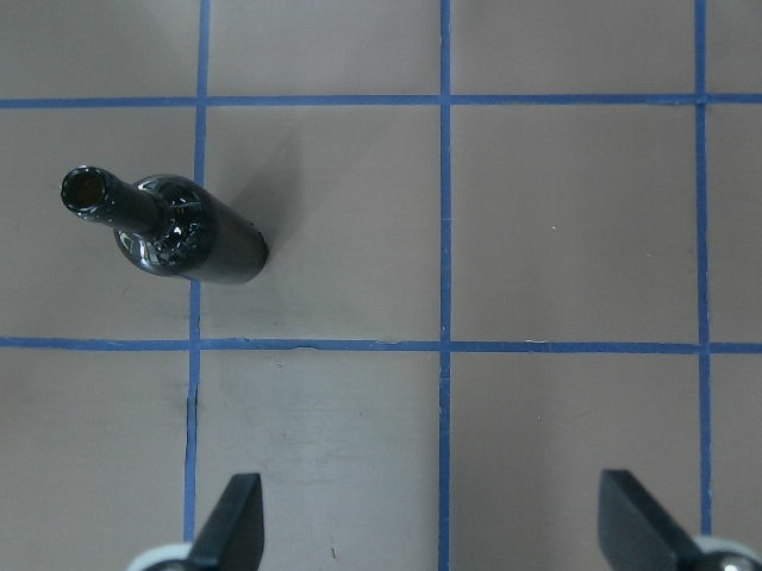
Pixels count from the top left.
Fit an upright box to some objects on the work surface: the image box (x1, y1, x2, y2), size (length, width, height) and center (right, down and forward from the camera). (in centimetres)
dark glass bottle: [61, 167, 268, 283], [6.5, 5.4, 24.9], [-13.7, -3.7, 41.1] cm

